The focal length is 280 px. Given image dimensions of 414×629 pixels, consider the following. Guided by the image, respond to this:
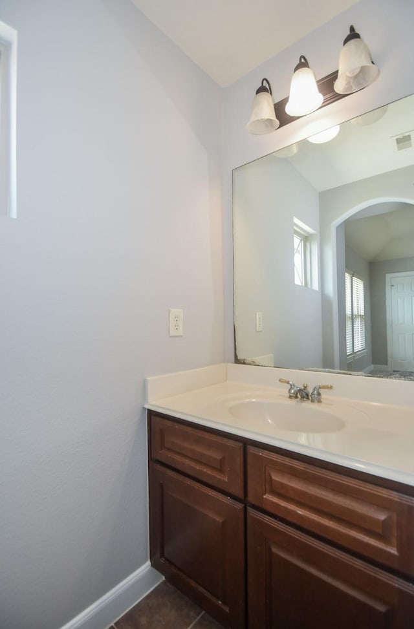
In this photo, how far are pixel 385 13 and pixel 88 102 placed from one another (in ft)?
3.91

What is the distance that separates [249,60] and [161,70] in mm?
479

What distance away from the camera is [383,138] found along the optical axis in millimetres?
1134

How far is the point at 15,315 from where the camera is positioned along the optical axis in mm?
858

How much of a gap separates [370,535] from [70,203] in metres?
1.29

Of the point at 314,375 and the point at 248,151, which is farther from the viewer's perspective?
the point at 248,151

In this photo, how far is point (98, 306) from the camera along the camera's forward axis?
106cm

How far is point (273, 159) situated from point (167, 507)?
1674 mm

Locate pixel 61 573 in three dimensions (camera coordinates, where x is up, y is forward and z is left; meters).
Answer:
(-0.86, 0.94, 0.49)

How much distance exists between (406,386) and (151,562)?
1.27 meters

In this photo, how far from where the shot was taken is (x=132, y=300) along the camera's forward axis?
1.18m

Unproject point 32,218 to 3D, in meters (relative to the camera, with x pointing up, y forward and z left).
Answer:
(0.31, 0.90, 0.56)

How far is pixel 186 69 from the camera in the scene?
1432mm

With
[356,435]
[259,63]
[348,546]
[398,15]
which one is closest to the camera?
[348,546]

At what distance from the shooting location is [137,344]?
1.19 m

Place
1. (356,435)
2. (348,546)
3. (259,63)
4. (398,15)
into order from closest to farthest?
(348,546), (356,435), (398,15), (259,63)

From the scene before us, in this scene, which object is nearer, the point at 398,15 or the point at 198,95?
the point at 398,15

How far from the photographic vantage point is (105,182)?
43.5 inches

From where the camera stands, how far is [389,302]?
1137 mm

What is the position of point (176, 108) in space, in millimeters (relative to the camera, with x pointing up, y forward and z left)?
(1007, 1384, 147)

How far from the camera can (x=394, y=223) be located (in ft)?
3.72

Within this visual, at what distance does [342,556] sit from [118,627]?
946mm

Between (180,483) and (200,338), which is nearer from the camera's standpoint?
(180,483)
